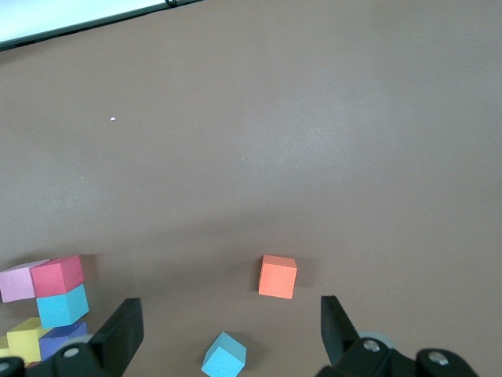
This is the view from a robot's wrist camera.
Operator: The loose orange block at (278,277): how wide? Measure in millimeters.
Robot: Around 65 mm across.
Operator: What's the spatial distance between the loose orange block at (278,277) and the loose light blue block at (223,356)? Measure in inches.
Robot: 7.2 in or so.
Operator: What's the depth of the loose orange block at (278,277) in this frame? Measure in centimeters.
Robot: Roughly 55.2 cm from the viewpoint.
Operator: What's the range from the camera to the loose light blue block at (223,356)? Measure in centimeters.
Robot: Roughly 56.5 cm from the viewpoint.
